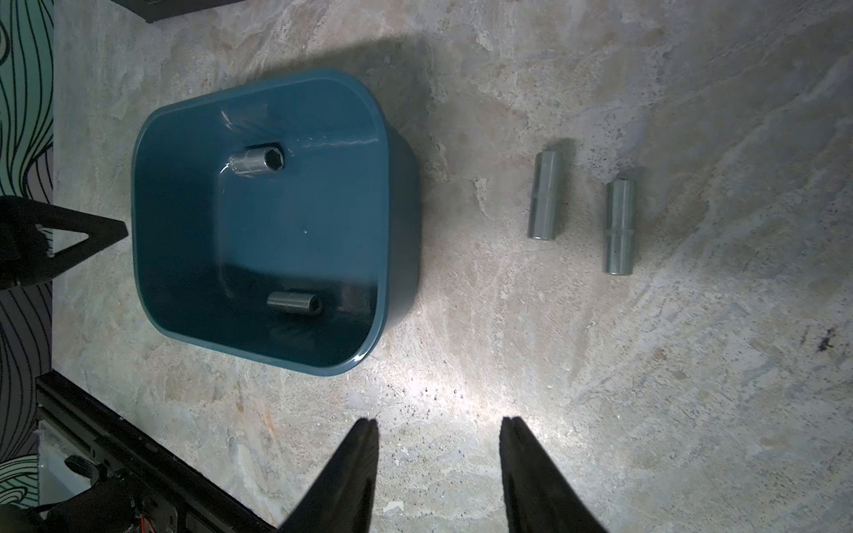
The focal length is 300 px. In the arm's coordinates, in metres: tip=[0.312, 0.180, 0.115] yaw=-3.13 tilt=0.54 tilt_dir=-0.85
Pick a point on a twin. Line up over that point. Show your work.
Twin: at (619, 226)
Spot straight below the gripper: (495, 335)
Gap right in the image ≈ 0.066 m
Gap up in the image ≈ 0.065 m
Image right, in the arm's axes = (cos(yaw), sin(yaw)) = (cos(-3.13), sin(-3.13)) = (-1.000, -0.012)
Image up, in the arm's axes = (-sin(yaw), cos(yaw)) = (0.012, -1.000)
Move = gap right × image right + gap up × image up = 0.066 × (-1.000, -0.012) + 0.065 × (0.012, -1.000) = (-0.065, -0.066) m
Target = tip + move = (0.312, 0.180) + (-0.065, -0.066) = (0.247, 0.114) m
Distance to move = √((-0.065)² + (-0.066)²) = 0.093 m
Lined up before the move (within 0.02 m)? 0.093 ≥ 0.02, so no
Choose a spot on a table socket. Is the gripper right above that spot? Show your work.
Table socket: at (546, 199)
Spot straight below the gripper: (495, 335)
Gap right in the image ≈ 0.029 m
Gap up in the image ≈ 0.080 m
Image right, in the arm's axes = (cos(yaw), sin(yaw)) = (cos(-3.13), sin(-3.13)) = (-1.000, -0.012)
Image up, in the arm's axes = (-sin(yaw), cos(yaw)) = (0.012, -1.000)
Move = gap right × image right + gap up × image up = 0.029 × (-1.000, -0.012) + 0.080 × (0.012, -1.000) = (-0.028, -0.080) m
Target = tip + move = (0.312, 0.180) + (-0.028, -0.080) = (0.284, 0.100) m
Distance to move = √((-0.028)² + (-0.080)²) = 0.085 m
Lined up (within 0.02 m)? 0.085 ≥ 0.02, so no
